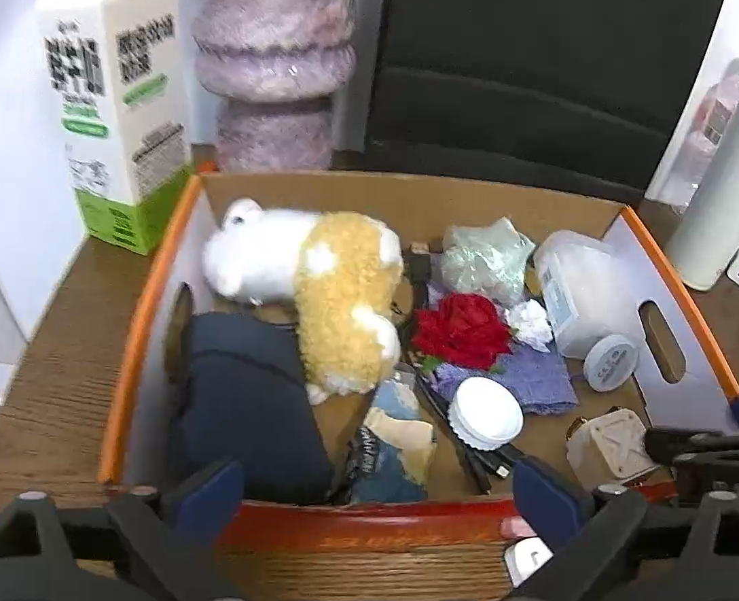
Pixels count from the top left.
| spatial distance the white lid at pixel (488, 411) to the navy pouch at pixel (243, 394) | 0.134 meters. |
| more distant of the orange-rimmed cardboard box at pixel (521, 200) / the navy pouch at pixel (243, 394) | The orange-rimmed cardboard box. |
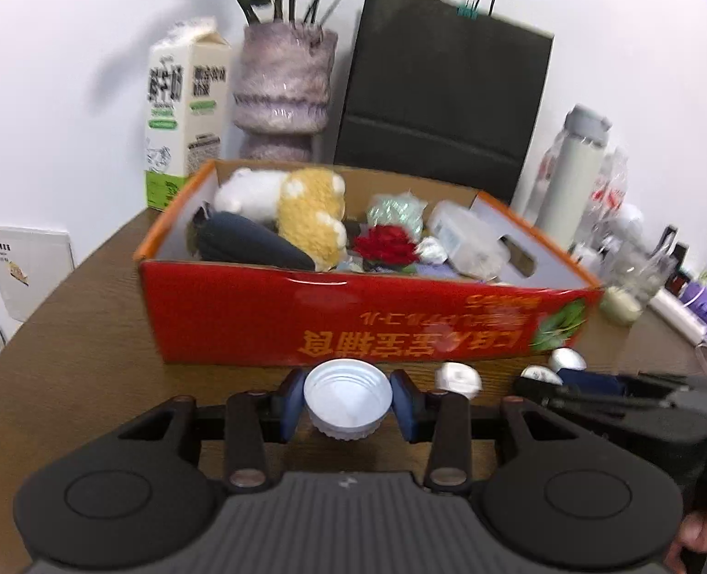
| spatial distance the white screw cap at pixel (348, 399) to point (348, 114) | 0.359 meters. |
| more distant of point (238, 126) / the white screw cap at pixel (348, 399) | Point (238, 126). |
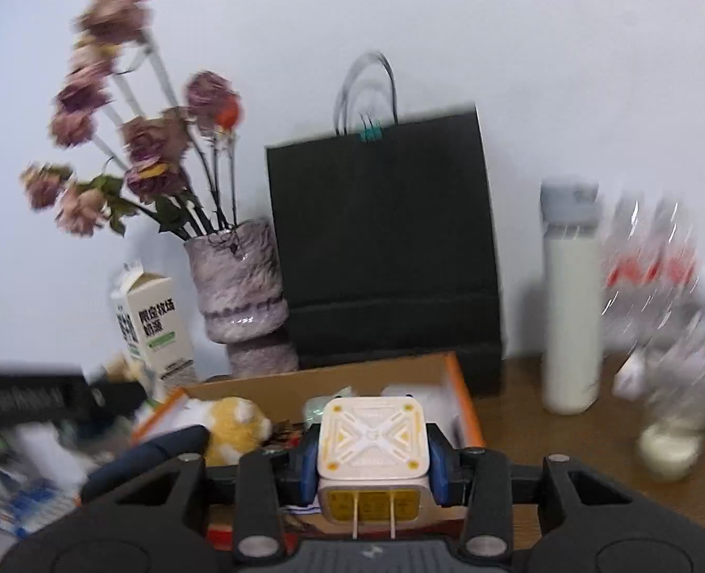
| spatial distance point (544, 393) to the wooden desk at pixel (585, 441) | 0.082 meters. |
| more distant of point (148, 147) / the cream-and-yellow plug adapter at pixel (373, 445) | Point (148, 147). |
